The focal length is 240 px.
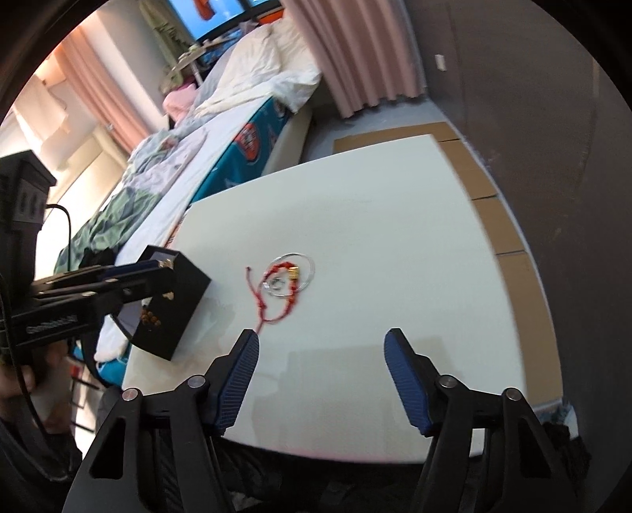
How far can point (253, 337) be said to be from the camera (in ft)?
0.37

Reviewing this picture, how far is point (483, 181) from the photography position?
0.75m

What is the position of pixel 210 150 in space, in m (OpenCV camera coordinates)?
(-0.330, -0.370, 0.621)

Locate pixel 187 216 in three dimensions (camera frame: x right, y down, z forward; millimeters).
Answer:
(-250, -105, 406)

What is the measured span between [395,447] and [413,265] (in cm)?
14.0

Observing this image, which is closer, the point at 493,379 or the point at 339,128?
the point at 493,379

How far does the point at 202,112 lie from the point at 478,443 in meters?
1.66

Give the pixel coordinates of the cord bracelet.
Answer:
[278, 290]

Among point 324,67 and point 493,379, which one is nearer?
point 493,379

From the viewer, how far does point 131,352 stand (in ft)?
0.86

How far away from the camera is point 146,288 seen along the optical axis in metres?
0.13

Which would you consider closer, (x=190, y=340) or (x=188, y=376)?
(x=188, y=376)

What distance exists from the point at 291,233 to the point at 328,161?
136mm

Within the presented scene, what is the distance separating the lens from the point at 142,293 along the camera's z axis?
0.12 meters

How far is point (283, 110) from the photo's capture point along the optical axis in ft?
3.21

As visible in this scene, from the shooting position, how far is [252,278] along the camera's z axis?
0.832 feet

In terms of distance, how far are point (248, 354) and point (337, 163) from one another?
0.950 feet

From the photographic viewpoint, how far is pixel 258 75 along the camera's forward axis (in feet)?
3.30
